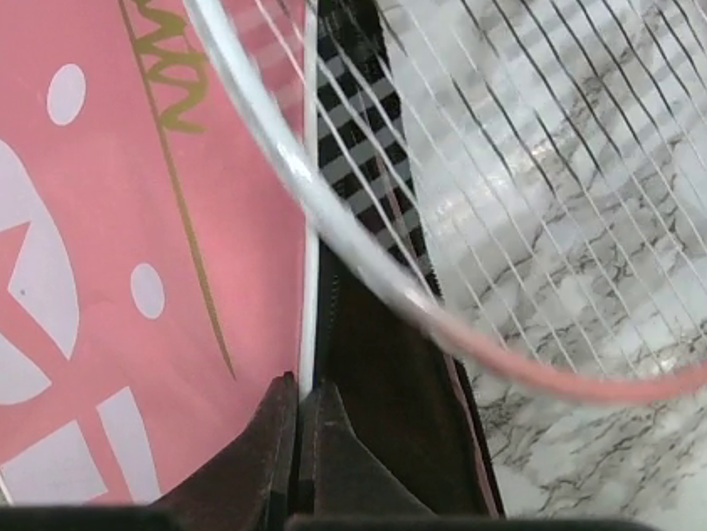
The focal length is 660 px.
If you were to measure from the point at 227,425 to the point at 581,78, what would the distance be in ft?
0.755

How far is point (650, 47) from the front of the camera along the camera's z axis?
31.5 centimetres

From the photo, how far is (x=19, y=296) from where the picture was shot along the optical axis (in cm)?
24.4

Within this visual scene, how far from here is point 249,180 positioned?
0.579ft

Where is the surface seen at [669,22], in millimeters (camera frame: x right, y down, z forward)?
(147, -112, 317)

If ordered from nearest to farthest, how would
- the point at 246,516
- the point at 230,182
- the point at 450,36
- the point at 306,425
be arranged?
the point at 246,516 → the point at 306,425 → the point at 230,182 → the point at 450,36

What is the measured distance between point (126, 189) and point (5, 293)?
0.263 ft

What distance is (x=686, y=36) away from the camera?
1.039ft

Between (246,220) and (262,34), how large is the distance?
1.87 inches

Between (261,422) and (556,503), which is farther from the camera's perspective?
(556,503)

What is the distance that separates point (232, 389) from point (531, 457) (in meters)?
0.164

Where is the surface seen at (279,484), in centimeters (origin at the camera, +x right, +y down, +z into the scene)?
(-1.0, 3.0, 8.7)

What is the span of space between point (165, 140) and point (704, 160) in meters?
0.246

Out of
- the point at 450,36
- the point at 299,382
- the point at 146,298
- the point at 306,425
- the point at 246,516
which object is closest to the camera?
the point at 246,516

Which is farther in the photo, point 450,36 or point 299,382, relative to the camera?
point 450,36

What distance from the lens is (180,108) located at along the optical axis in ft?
0.633

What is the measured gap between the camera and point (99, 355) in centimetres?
22.4

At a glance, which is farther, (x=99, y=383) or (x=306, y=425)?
(x=99, y=383)

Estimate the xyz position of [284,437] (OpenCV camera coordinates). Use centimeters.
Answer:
(-1.1, 2.8, 10.5)

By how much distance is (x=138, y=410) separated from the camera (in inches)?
8.44

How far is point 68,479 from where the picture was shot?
9.42 inches

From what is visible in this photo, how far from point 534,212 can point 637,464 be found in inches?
4.82

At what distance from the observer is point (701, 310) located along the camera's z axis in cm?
30.2
